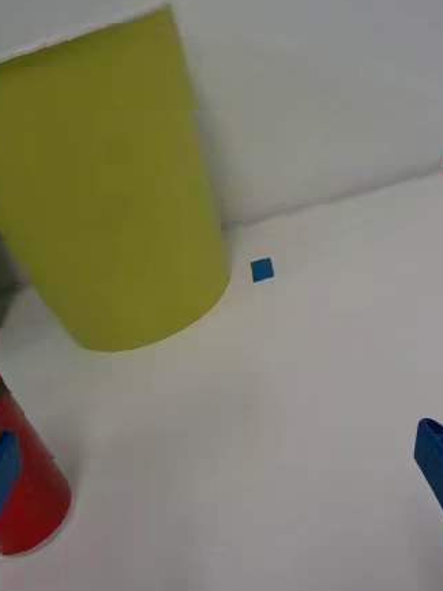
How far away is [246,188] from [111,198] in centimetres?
22.5

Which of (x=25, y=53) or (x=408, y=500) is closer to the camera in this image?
(x=408, y=500)

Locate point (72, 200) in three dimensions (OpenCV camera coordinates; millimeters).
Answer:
(-100, -64, 358)

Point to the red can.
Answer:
[32, 497]

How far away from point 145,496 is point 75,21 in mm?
396

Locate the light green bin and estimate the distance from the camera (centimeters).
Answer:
(86, 203), 36.1 centimeters

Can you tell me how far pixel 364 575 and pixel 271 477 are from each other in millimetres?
71

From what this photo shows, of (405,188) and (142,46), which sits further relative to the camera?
(405,188)

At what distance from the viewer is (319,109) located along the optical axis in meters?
0.52

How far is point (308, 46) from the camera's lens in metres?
0.49

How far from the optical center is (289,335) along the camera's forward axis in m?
0.39

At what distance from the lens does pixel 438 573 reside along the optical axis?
0.23 meters

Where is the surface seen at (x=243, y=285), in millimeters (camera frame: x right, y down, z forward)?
(19, -9, 472)

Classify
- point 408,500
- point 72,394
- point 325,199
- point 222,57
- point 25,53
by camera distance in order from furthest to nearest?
point 325,199
point 222,57
point 72,394
point 25,53
point 408,500

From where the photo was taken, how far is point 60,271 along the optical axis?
1.306 feet

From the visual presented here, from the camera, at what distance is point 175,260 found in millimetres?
410

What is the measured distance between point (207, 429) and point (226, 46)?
0.34 metres

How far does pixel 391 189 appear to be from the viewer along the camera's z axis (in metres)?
0.55

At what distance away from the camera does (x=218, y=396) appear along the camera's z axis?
0.36 metres
